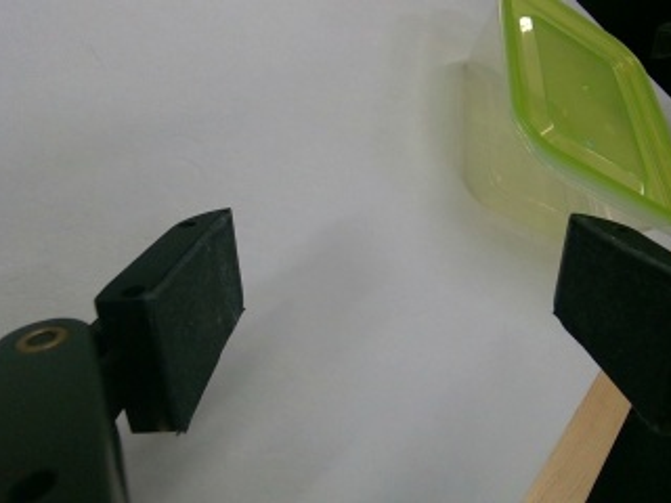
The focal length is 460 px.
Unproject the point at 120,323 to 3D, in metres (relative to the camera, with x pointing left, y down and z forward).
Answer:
(0.032, 0.011, 0.070)

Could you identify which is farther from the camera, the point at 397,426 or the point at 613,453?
the point at 613,453

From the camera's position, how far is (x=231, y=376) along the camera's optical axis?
5.24 inches

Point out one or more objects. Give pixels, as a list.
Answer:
- container [579,126]

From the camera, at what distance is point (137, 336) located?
2.78 inches

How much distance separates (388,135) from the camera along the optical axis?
220mm

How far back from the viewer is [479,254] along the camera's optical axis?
0.203m

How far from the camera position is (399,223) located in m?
0.192

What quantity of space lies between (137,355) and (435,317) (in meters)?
0.124

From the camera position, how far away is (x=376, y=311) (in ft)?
0.540

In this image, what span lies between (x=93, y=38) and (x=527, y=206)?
0.210 metres

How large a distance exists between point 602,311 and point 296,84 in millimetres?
166

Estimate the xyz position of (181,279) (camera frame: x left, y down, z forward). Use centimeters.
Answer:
(2.6, 0.5, 7.8)

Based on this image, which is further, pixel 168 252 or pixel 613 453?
pixel 613 453

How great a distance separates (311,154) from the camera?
0.630ft

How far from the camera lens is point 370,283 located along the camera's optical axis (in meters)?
0.170
